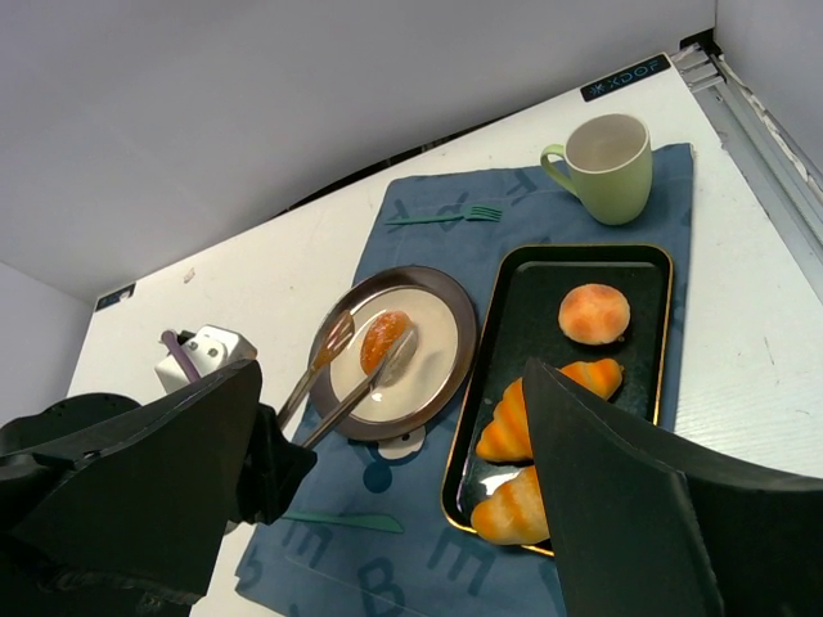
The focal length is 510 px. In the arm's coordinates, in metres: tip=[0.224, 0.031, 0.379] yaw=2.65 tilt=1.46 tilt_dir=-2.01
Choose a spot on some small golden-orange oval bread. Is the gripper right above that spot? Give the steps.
Small golden-orange oval bread: pixel (596, 315)
Going straight down, the gripper lands at: (599, 541)
Offset right in the image ≈ 0.039 m
Offset up in the image ≈ 0.193 m
Image right, in the arm's axes = (cos(yaw), sin(yaw)) = (cos(2.65), sin(2.65)) = (-0.882, 0.472)
Image up, in the arm's axes = (-sin(yaw), cos(yaw)) = (-0.472, -0.882)
Move = offset right × image right + offset up × image up = 0.039 × (-0.882, 0.472) + 0.193 × (-0.472, -0.882) = (-0.125, -0.152) m
Goal = tip + move = (0.224, 0.031) + (-0.125, -0.152) = (0.099, -0.121) m
Distance to move = √((-0.125)² + (-0.152)²) = 0.197 m
Lined up (within 0.02 m)? 0.197 ≥ 0.02, so no
